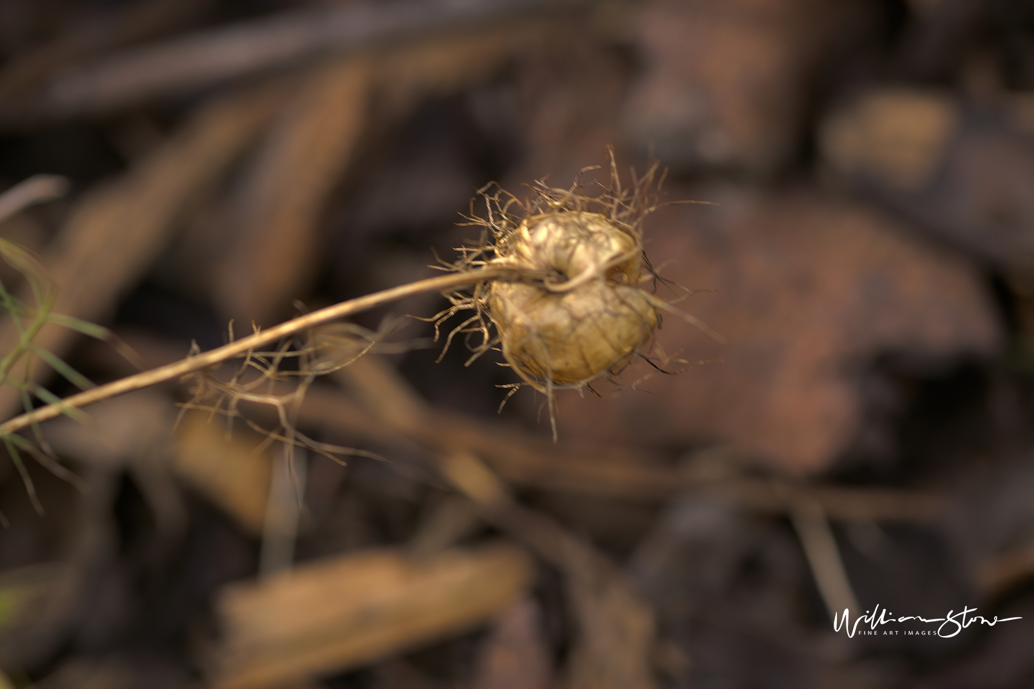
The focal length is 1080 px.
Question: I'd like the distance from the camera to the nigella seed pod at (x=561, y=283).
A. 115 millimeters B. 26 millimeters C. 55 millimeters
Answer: A

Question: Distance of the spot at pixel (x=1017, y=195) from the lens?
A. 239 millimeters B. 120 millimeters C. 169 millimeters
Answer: C

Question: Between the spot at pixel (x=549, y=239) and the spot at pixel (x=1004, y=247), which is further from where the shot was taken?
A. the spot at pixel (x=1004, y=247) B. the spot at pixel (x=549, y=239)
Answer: A

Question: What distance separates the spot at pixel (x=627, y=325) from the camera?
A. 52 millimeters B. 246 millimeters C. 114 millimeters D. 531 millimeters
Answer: C

